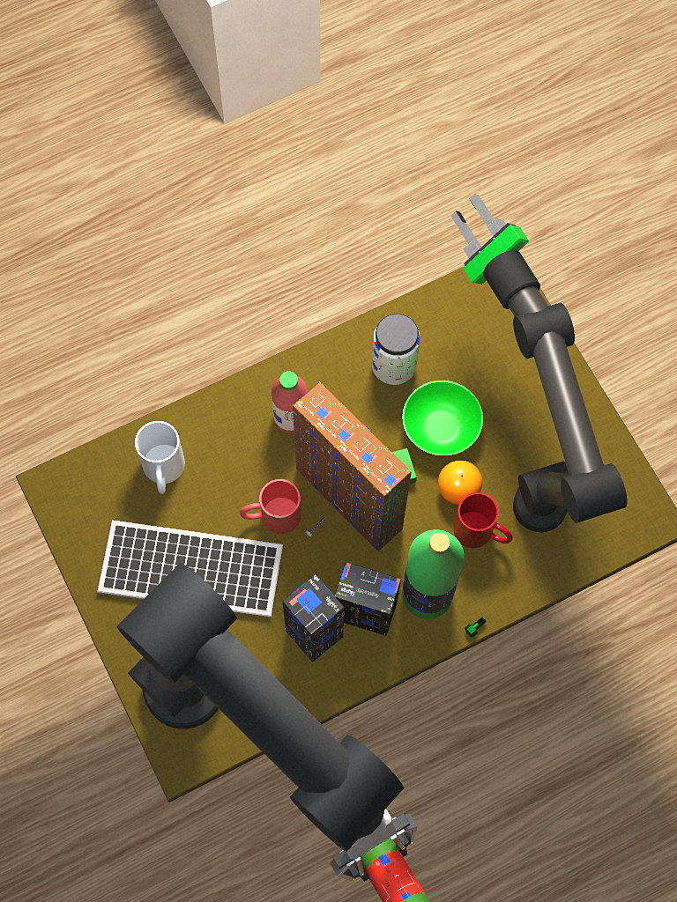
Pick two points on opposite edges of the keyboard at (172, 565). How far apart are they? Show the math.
Real span: about 30.0 cm
Endpoints: (105, 556), (276, 581)
Span in the image = sqrt((276 - 105)^2 + (581 - 556)^2) = 173 px
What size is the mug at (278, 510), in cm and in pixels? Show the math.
Real span: about 8.8 cm
Endpoints: (260, 492), (295, 527)
Span in the image = sqrt((295 - 260)^2 + (527 - 492)^2) = 49 px
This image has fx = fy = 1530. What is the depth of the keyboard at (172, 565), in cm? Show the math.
Distance = focal length * real span / span in the image = 1530 * 30.0 / 173 = 265.3 cm
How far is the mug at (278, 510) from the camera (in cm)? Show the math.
Distance = focal length * real span / span in the image = 1530 * 8.8 / 49 = 274.8 cm
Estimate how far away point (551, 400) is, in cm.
238.4
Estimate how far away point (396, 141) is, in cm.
377.8
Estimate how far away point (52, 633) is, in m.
3.348
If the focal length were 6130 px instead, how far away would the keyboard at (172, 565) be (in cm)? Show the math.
Distance = focal length * real span / span in the image = 6130 * 30.0 / 173 = 1063.0 cm
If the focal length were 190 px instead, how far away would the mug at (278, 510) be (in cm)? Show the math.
Distance = focal length * real span / span in the image = 190 * 8.8 / 49 = 34.1 cm
